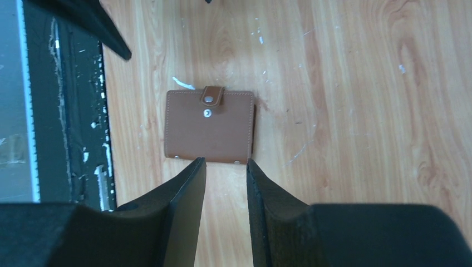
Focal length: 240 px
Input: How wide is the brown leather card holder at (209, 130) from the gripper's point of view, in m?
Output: 0.103
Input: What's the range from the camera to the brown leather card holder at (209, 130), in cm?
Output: 27.1
